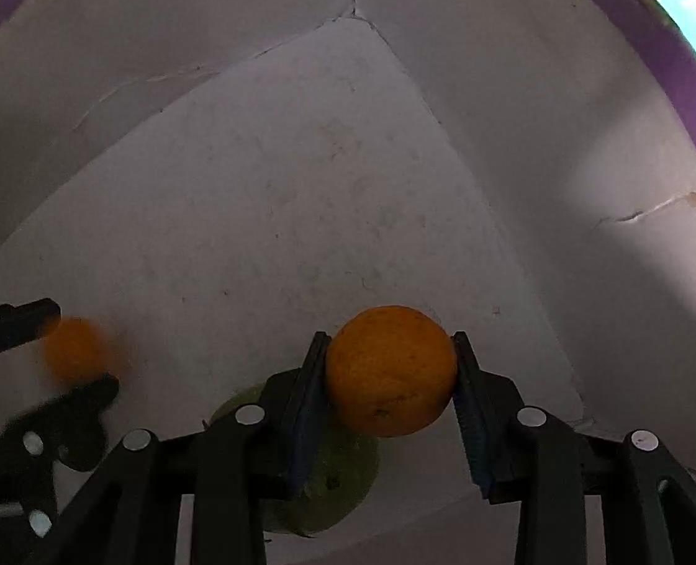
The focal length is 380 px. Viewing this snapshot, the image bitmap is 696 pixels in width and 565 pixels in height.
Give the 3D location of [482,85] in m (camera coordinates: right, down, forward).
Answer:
(0.047, -0.071, 0.119)

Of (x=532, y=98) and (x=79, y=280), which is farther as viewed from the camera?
(x=79, y=280)

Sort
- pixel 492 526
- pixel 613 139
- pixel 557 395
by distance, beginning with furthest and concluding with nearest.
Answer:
pixel 557 395 → pixel 492 526 → pixel 613 139

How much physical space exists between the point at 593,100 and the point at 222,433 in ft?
0.40

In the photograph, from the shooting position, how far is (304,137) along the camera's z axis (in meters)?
0.17

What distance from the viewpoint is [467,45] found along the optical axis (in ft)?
0.36

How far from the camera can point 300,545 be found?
0.521ft

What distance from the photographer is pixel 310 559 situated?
15.8 cm

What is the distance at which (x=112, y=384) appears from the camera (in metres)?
0.13

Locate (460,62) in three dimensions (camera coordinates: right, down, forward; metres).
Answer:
(0.041, -0.082, 0.122)

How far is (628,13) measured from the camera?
51mm

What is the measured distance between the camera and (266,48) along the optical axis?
0.17 metres

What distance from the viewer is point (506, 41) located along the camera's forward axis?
0.09 meters

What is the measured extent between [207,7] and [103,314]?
0.16m

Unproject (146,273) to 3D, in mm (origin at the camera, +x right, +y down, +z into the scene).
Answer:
(-99, -3, 169)

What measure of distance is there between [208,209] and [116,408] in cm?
11.7

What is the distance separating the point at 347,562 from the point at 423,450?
0.07m

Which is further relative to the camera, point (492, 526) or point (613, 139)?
point (492, 526)

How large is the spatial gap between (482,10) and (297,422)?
0.13 m

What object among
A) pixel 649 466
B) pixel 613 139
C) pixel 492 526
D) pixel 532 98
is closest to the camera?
pixel 649 466

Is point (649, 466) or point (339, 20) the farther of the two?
point (339, 20)

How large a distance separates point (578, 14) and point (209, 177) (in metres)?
0.16

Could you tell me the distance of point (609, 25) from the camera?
57 mm
